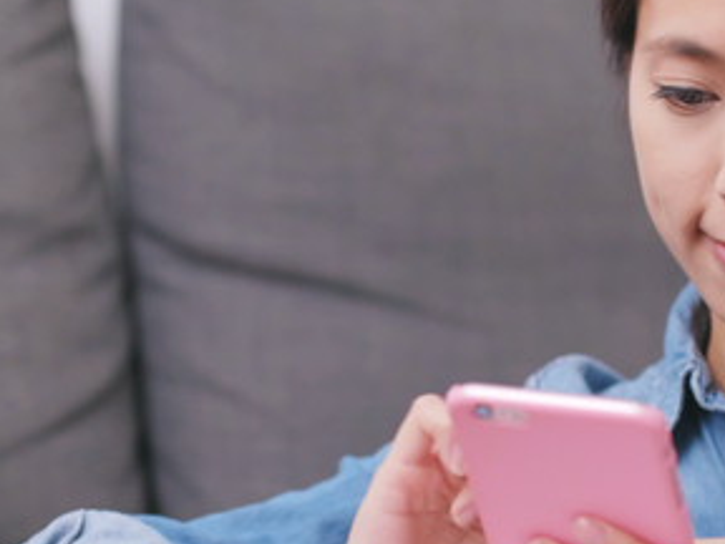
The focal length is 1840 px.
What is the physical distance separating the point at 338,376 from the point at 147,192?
0.82 ft

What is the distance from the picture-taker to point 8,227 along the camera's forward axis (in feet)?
5.14

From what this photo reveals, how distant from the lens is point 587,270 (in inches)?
64.0

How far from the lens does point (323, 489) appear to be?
109cm

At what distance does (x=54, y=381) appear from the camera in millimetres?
1543

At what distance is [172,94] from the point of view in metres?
1.64

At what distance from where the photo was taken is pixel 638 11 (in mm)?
1081

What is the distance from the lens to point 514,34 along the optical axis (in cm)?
167

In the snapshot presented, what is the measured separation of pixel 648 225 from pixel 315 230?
0.30 m

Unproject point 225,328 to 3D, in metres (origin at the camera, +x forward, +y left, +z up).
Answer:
(1.58, 0.12, -0.05)

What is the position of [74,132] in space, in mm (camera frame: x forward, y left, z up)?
(1643, 252, 122)

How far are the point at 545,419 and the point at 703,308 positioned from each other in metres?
0.47

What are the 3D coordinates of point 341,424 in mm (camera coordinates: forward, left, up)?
(1543, 18, -128)

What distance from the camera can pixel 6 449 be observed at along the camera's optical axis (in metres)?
1.50

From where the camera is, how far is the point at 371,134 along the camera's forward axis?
1.61 meters

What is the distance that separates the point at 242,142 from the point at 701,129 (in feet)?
2.27

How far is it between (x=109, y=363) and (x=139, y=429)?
0.08 metres
